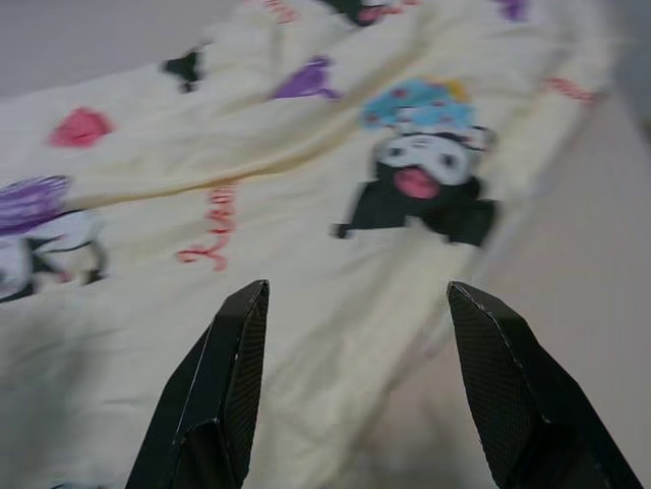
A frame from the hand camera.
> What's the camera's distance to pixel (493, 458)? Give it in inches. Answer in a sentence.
Pixel (493, 458) appears at a camera distance of 3.3 inches.
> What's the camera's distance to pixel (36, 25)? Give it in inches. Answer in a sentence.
Pixel (36, 25) appears at a camera distance of 32.2 inches.
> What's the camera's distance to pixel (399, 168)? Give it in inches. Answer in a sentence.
Pixel (399, 168) appears at a camera distance of 17.6 inches.
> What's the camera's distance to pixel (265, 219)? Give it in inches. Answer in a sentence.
Pixel (265, 219) appears at a camera distance of 16.0 inches.
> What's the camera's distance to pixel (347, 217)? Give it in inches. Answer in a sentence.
Pixel (347, 217) appears at a camera distance of 15.8 inches.
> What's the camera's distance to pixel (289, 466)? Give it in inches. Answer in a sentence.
Pixel (289, 466) appears at a camera distance of 11.8 inches.
